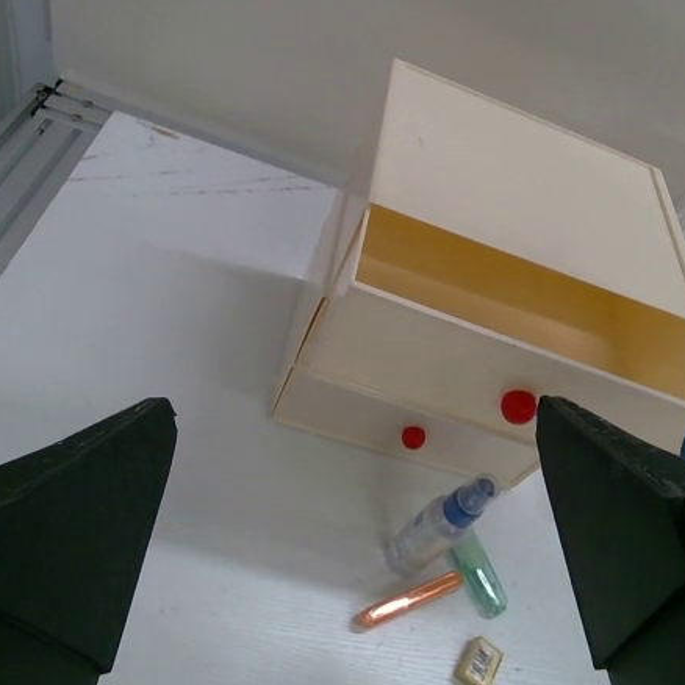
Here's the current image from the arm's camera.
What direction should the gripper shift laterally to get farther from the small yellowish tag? Left
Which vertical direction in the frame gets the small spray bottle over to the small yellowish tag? Down
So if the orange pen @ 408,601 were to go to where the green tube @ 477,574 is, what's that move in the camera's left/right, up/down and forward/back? Right 56 millimetres / up 5 millimetres / forward 38 millimetres
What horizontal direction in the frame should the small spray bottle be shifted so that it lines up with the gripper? Left
